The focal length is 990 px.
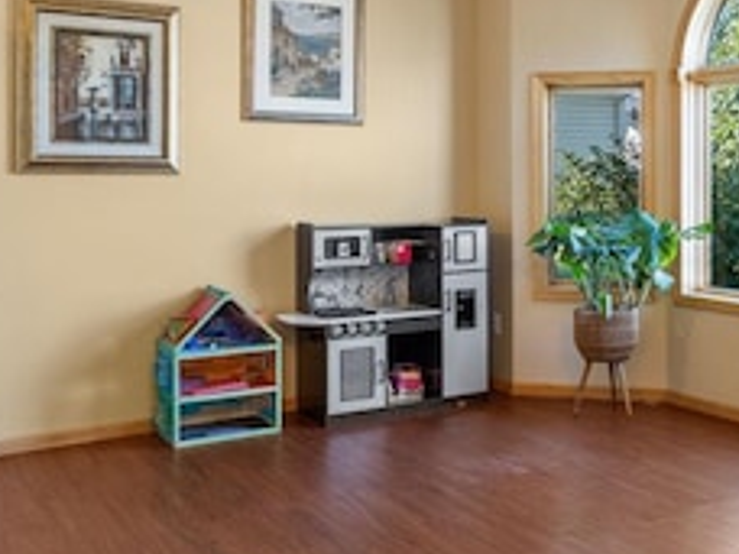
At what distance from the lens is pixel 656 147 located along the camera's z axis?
535cm

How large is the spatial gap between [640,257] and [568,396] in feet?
3.26

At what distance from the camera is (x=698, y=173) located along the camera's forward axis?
528 cm

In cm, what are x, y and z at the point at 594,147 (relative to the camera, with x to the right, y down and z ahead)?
(132, -76, 560)

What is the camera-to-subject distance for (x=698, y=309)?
521 centimetres

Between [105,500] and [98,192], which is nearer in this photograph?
[105,500]

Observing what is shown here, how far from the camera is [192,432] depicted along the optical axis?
5048mm

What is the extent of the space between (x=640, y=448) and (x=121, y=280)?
2.65m

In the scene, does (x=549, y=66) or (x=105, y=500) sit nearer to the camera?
(x=105, y=500)

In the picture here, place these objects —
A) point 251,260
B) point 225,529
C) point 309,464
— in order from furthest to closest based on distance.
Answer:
point 251,260, point 309,464, point 225,529

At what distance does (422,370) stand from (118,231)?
1.78 metres

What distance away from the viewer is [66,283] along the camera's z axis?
16.6 feet

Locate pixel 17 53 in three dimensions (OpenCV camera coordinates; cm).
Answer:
(-160, -106, 485)

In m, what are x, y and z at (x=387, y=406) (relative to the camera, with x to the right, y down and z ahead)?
(0.12, 0.68, 5.43)

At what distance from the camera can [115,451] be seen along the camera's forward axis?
16.2 ft

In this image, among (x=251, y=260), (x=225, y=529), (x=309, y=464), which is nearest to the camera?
(x=225, y=529)

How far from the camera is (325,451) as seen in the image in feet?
15.7

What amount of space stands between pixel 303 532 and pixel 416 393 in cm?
194

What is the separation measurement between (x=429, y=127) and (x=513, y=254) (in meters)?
0.91

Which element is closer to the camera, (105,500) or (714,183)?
(105,500)

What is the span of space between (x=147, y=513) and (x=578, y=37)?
3.37 metres

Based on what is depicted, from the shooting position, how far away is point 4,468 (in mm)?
4753

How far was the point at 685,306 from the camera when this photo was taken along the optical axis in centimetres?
530
